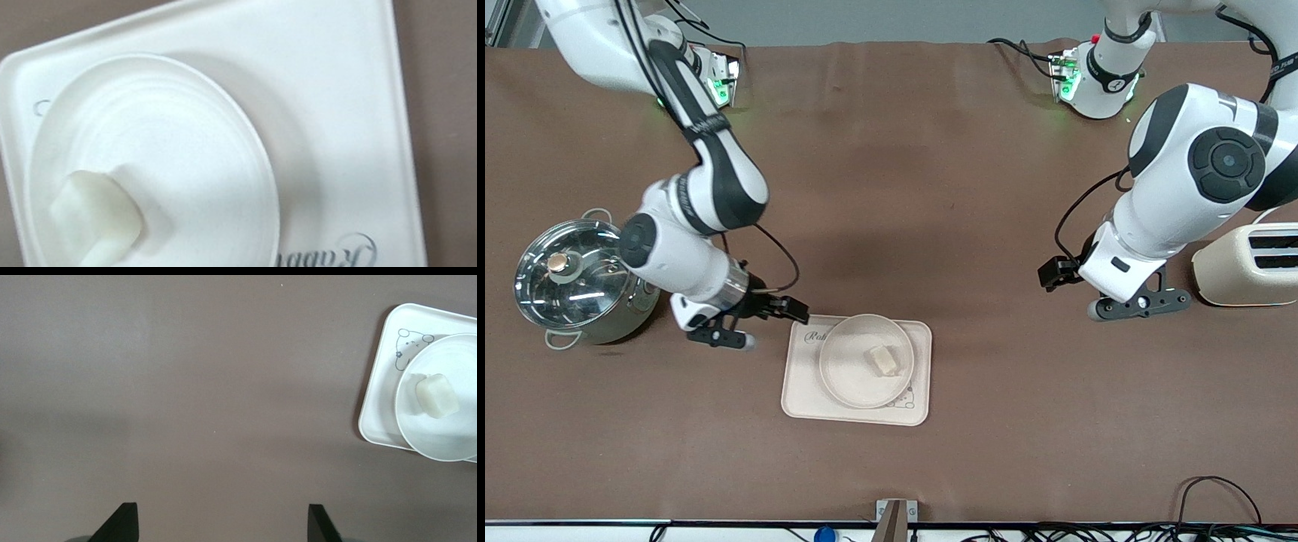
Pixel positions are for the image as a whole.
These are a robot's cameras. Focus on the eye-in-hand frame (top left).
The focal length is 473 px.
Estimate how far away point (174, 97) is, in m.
0.310
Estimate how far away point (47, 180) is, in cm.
35.7
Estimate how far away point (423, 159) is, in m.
0.266
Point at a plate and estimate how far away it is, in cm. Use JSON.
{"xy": [186, 264], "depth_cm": 32.7}
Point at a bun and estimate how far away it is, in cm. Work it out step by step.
Pixel: (95, 219)
Endpoints: (65, 179), (121, 257)
Span in the image = √((121 - 65)² + (257 - 179)²) = 96 px
Actual span ≈ 6.2 cm
Distance from the camera = focal length · actual span / span in the image = 473 · 6.2 / 96 = 30.5 cm
